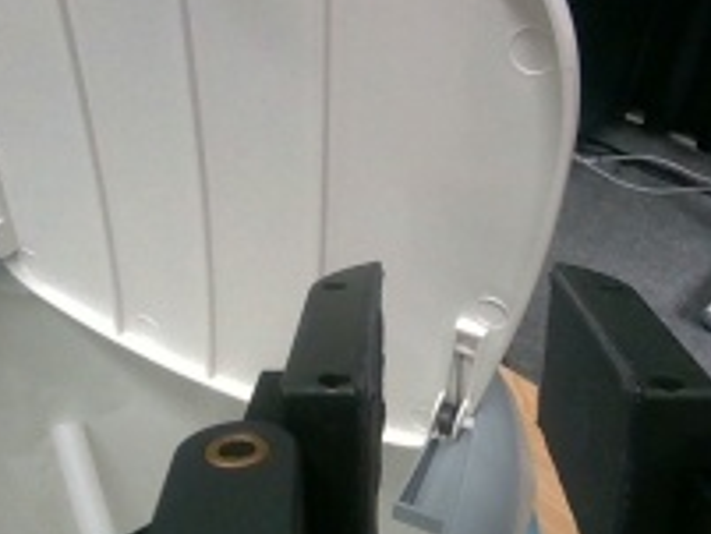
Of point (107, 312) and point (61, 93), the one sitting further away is point (107, 312).
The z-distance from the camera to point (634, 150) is 211.1 cm.
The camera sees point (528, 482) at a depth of 18.8 cm.
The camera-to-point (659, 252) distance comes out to 174.3 cm.
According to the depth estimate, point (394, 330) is 18.2 cm from the camera.
